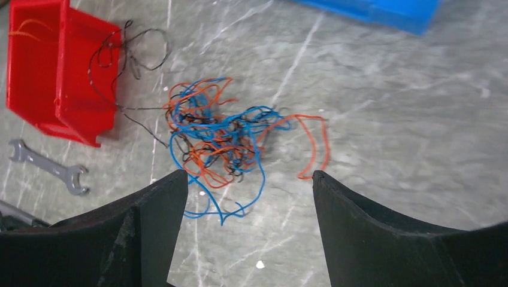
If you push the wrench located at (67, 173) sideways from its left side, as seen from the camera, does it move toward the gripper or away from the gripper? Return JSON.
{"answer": "toward the gripper"}
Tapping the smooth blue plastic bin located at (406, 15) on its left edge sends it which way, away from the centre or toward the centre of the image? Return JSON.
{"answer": "away from the centre"}
